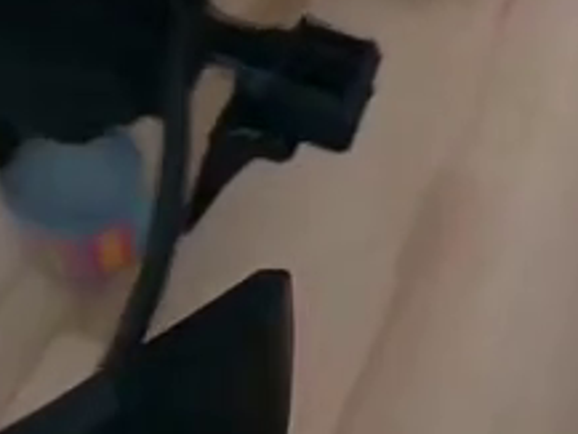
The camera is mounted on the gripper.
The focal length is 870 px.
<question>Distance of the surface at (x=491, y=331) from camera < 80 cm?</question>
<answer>yes</answer>
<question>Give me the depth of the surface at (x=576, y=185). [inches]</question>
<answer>Depth: 18.8 in.</answer>
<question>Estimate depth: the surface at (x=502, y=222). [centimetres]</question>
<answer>Its depth is about 46.2 cm.</answer>
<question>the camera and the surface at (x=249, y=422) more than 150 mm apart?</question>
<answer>no</answer>
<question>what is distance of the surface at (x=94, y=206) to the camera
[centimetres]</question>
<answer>The depth is 39.0 cm.</answer>
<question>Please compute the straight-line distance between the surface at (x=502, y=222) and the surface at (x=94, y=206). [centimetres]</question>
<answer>The distance is about 21.2 cm.</answer>
